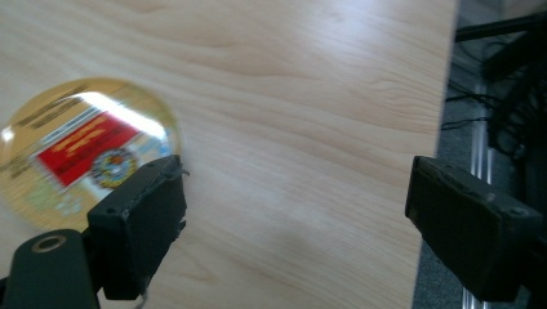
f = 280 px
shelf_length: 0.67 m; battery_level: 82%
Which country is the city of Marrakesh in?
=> Marrakesh is in Morocco.
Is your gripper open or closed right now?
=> My gripper is open, with a wide gap between its two black fingers.
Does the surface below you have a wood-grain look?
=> Yes, it does.
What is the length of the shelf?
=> 0.67 m
Point 142,184 or point 125,40, which one's closer?
=> Point 142,184
Find the depth of the round gold tin near 78,148.
=> 0.113 m
Point 320,276 or point 382,179: which one is nearer the camera?
=> Point 320,276
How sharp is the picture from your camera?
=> The picture is rather blurry, so the printing on the round object is hard to read.
